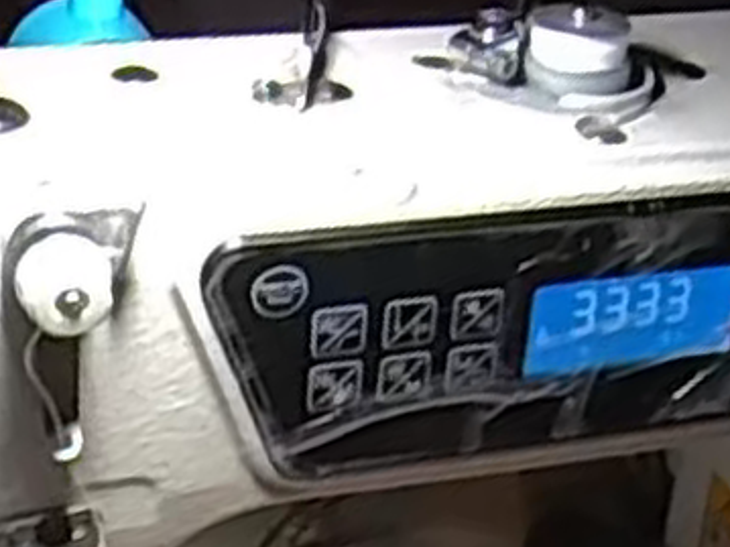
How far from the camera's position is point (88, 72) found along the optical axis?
33.6 cm

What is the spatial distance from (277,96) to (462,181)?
47 millimetres

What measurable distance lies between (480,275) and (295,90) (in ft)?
0.192

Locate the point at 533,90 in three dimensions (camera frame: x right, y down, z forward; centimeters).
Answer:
(4.0, -4.4, 34.7)

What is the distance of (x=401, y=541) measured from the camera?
509mm

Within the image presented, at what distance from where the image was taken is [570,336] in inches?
13.38

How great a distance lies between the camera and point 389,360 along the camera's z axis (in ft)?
1.059

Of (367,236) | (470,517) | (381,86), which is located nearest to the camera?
(367,236)

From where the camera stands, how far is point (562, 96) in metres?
0.343

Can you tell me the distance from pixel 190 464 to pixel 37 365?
0.045m

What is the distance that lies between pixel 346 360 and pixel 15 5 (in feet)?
6.733

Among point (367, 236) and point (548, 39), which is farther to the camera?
point (548, 39)

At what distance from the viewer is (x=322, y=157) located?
31.0 cm

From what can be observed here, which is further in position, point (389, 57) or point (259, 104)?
point (389, 57)

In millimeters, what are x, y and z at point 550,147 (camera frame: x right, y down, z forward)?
(42, -29, 330)

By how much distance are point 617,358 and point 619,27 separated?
0.262 ft

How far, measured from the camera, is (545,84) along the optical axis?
346 mm

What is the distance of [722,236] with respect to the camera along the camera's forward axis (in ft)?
1.097

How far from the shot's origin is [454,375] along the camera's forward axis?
33.0 cm

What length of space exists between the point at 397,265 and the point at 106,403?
66mm

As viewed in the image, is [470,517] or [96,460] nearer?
[96,460]

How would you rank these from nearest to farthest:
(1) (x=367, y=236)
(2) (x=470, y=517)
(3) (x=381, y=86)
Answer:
(1) (x=367, y=236)
(3) (x=381, y=86)
(2) (x=470, y=517)

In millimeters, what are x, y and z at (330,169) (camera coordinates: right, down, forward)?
(-7, -22, 308)
